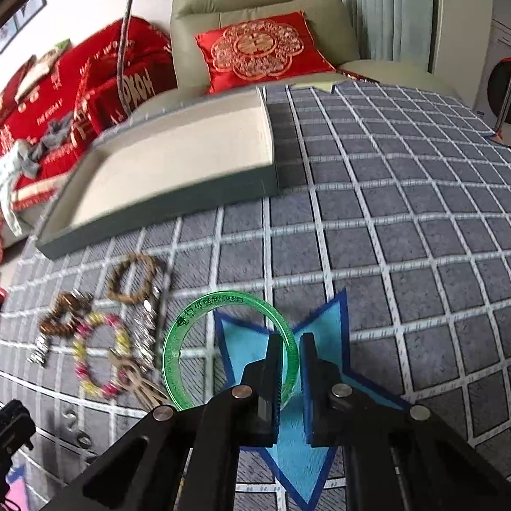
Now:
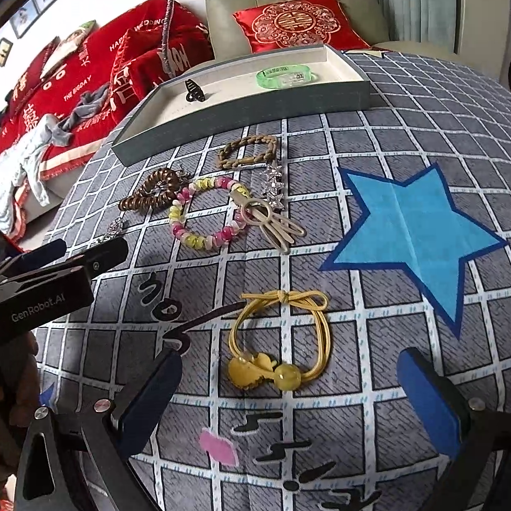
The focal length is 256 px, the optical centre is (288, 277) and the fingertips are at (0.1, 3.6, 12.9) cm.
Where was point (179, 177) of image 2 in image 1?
[80, 301]
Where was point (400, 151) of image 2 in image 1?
[296, 276]
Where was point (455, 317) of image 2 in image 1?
[309, 499]
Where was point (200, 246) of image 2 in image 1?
[94, 396]
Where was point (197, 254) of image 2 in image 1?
[96, 398]
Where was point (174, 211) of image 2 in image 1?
[76, 346]
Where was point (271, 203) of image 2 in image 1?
[142, 363]
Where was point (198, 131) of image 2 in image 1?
[102, 235]
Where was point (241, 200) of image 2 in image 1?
[115, 360]
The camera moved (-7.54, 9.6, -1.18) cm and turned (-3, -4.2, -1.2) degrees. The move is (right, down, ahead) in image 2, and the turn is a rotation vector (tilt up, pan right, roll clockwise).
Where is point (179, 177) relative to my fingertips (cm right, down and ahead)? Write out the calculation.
In image 1: (80, 301)
Lens distortion: too large to triangulate
Depth ≈ 19.5 cm
Right of the camera ≈ -9.5 cm
Down from the camera ≈ -8.7 cm
Offset = (right, down, depth) − fingertips = (-9.5, -8.7, 19.5) − (0.1, 3.6, 12.9) = (-9.6, -12.3, 6.6) cm
Between the fingers? no
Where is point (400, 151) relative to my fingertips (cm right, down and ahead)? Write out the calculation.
In image 1: (296, 276)
Lens distortion: too large to triangulate
Depth ≈ 18.0 cm
Right of the camera ≈ 9.4 cm
Down from the camera ≈ -10.5 cm
Offset = (right, down, depth) − fingertips = (9.4, -10.5, 18.0) − (0.1, 3.6, 12.9) = (9.3, -14.1, 5.1) cm
Between the fingers? no
